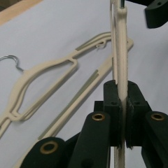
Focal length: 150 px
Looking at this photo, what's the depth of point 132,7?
Roughly 43.7 centimetres
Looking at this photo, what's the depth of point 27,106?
Roughly 27.5 centimetres
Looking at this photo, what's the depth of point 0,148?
Roughly 23.7 centimetres
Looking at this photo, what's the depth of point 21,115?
Roughly 25.8 centimetres
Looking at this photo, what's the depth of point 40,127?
Roughly 24.9 centimetres
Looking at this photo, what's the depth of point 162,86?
Roughly 27.1 centimetres
